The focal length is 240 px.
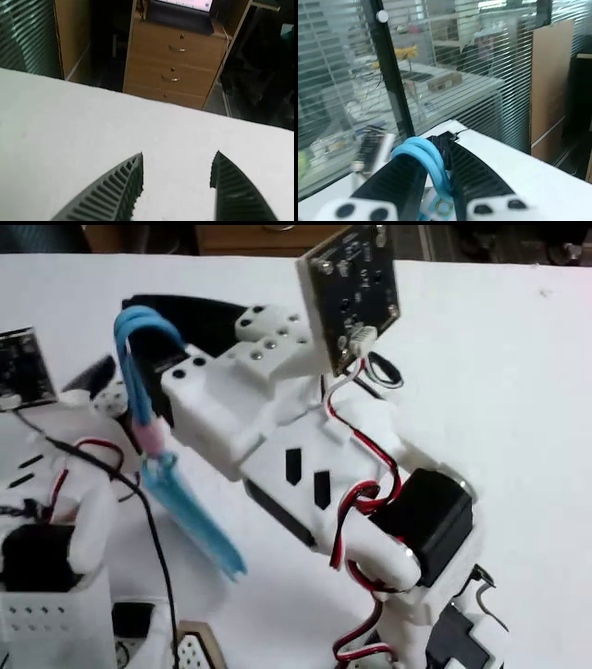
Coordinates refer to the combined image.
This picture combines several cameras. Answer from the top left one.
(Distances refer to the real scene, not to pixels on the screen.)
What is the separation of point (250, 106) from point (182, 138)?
144.3 cm

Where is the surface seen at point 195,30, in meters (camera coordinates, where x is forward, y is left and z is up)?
(1.092, -0.223, 0.365)

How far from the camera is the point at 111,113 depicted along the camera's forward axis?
42.7 cm

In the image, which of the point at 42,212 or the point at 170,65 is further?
the point at 170,65

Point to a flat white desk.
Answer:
[50,120]

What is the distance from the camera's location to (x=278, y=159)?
0.427 m

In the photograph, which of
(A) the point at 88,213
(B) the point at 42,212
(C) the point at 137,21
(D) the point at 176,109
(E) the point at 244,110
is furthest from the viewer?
(E) the point at 244,110

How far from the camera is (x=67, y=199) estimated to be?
323 millimetres

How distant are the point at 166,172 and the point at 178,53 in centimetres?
90.5

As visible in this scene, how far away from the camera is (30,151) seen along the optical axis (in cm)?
35.1

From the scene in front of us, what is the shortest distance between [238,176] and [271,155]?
37.8 cm

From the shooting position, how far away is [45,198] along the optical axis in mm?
316

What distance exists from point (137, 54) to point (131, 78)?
0.163 m

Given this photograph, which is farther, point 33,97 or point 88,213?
point 33,97

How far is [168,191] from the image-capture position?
1.162 feet

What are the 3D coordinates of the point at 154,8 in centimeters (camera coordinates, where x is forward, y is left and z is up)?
(114.4, -3.7, 49.3)

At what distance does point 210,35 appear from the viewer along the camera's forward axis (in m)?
1.093

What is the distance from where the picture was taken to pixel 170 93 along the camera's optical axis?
53.98 inches
